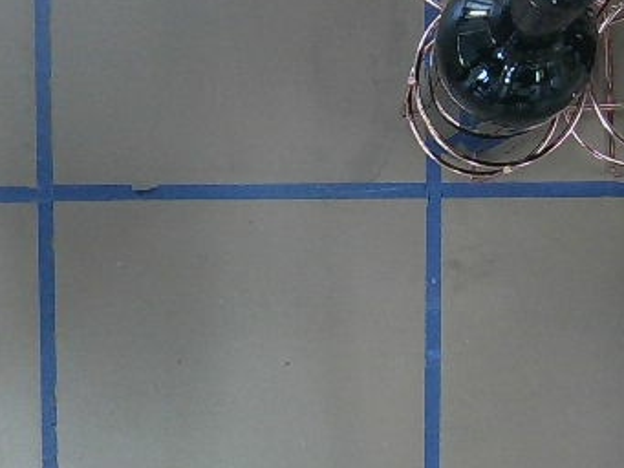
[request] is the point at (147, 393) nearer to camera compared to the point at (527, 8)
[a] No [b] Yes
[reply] [a] No
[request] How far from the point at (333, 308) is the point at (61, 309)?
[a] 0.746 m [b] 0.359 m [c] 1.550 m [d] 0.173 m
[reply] [d] 0.173 m
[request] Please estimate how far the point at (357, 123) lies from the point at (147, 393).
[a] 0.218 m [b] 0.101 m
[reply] [a] 0.218 m
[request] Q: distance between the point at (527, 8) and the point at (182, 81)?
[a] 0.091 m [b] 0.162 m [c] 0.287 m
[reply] [c] 0.287 m
